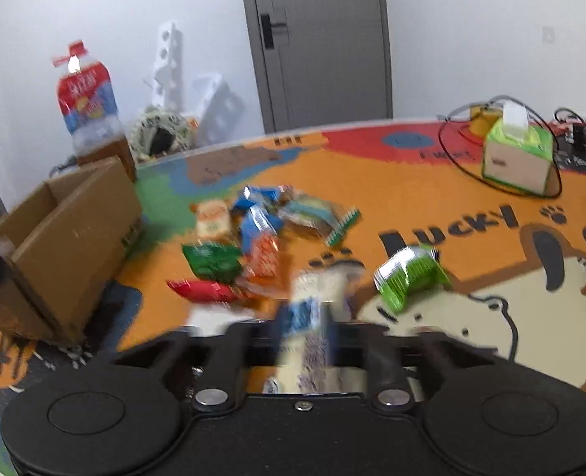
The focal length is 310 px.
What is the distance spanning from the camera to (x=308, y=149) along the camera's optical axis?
50.9 centimetres

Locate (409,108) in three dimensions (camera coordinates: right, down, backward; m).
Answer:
(0.680, -0.765, -1.627)

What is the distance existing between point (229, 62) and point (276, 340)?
1948 millimetres

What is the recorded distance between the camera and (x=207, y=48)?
1583mm

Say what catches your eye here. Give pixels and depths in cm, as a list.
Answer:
- bright green packet (413, 277): 21.2 cm
- long pale cake packet (316, 325): 11.7 cm

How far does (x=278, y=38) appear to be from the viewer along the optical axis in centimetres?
159.4

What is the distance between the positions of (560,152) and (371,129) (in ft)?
1.274

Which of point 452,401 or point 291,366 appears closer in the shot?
point 452,401

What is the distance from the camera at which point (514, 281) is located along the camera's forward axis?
0.214 m

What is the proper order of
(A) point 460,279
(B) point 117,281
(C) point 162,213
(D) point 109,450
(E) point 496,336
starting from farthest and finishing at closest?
1. (C) point 162,213
2. (B) point 117,281
3. (A) point 460,279
4. (E) point 496,336
5. (D) point 109,450

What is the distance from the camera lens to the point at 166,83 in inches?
62.49

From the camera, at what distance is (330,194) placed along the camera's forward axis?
0.371 m

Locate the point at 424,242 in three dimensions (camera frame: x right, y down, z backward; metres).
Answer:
(0.124, 0.005, -0.275)

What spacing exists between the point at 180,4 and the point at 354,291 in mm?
1987

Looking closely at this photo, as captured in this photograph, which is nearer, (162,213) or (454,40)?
(162,213)

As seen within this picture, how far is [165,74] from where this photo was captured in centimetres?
155.6

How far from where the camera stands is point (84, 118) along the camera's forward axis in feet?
1.366

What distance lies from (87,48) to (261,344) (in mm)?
2284
